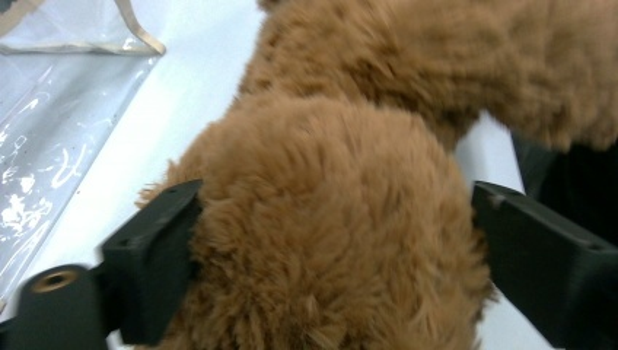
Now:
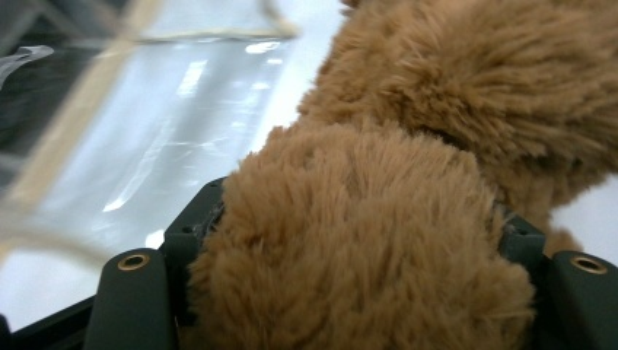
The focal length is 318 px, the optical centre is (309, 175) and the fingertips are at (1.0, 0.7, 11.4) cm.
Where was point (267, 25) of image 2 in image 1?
[132, 40]
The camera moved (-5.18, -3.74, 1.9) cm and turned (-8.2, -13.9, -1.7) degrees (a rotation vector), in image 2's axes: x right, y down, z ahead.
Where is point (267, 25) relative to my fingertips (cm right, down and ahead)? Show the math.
Same point in image 1: (132, 40)
Lens distortion: small
Corrected for the turn = (132, 40) rotated by (8.2, 13.9, 1.7) degrees = (218, -5)
Parallax in x = 218 - 267 = -49 px
Pixels from centre = 218 - 309 = -91 px
Depth = (focal length * move right - pixels from centre * move ahead) / parallax = (318 * (-5.18) - (-91) * 1.9) / (-49) = (-1647.24 - (-172.9)) / (-49) = -1474.34 / (-49) = 30.1 cm
Right of the camera = (x - centre x) * depth / focal length = (267 - 309) * 30.1 / 318 = -4.0 cm
Down from the camera = (y - centre y) * depth / focal length = (25 - 175) * 30.1 / 318 = -14.2 cm
From the fingertips = (right, down, depth) - fingertips = (-4.0, -14.2, 30.1) - (1.0, 0.7, 11.4) = (-5.0, -14.9, 18.7) cm
Would closing now pinch that exact spot? no
